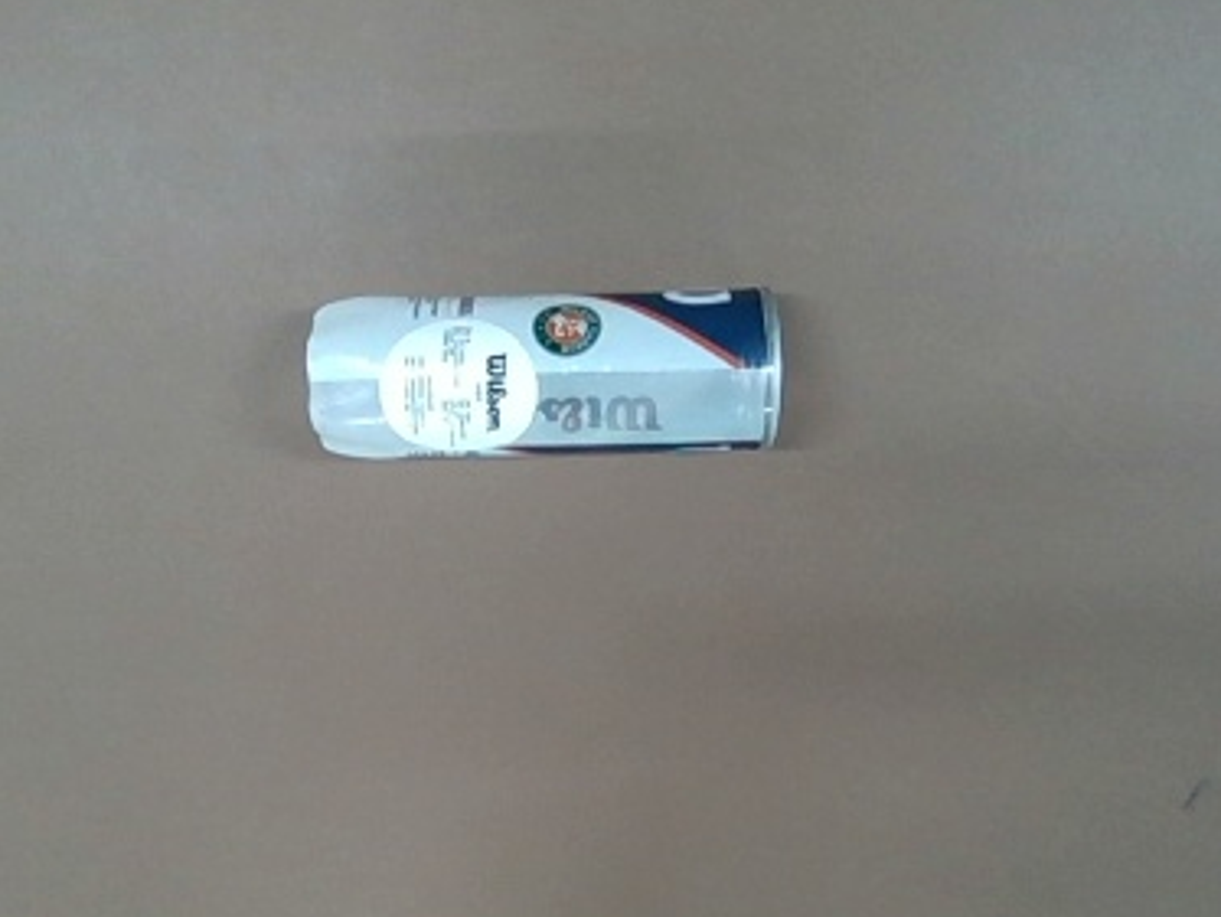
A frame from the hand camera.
the can length estimate: 8.1 inches
measured depth of the can: 21.1 inches
the can span across: 2.7 inches
